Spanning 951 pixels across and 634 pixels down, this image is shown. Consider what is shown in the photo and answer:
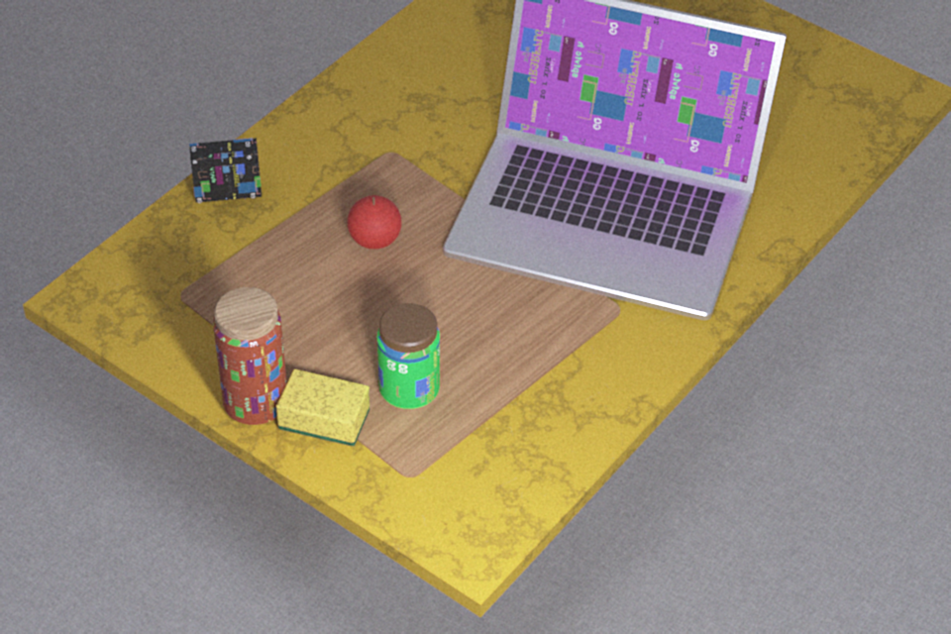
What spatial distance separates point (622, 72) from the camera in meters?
2.35

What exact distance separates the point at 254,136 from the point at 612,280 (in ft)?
1.65

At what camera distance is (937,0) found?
3902mm

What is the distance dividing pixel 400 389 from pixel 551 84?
482 millimetres

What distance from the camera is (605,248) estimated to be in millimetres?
2299

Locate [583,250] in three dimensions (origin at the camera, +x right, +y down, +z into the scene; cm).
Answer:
(12.7, -7.8, 229.6)

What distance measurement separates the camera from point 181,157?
3.57 meters

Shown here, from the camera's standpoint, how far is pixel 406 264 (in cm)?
229.4

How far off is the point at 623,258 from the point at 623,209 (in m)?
0.08

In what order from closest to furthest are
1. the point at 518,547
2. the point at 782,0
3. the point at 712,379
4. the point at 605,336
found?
1. the point at 518,547
2. the point at 605,336
3. the point at 712,379
4. the point at 782,0

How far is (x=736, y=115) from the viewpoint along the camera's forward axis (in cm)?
233.4

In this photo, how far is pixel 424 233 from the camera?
2.33 meters

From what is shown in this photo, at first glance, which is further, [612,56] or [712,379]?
[712,379]

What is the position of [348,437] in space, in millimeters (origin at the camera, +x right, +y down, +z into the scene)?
(-136, 128, 2098)

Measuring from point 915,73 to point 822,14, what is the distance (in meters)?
1.36

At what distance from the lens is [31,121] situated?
11.898 feet

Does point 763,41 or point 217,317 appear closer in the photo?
point 217,317
